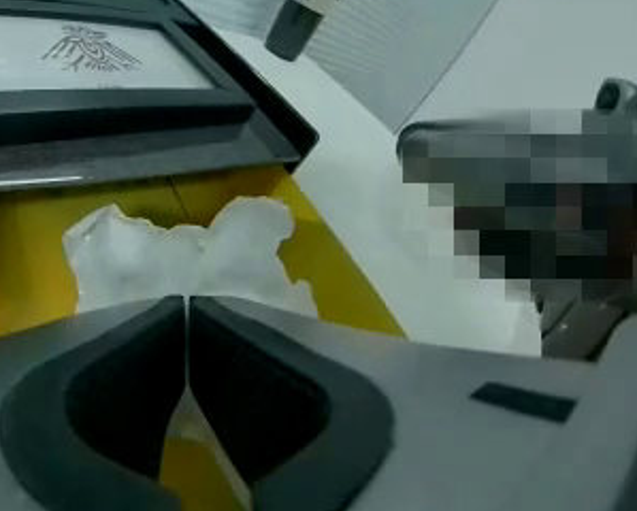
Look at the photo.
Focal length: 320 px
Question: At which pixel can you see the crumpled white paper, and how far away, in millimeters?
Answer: (x=182, y=243), 119 mm

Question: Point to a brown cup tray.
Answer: I can't tell, because I don't see any brown cup tray.

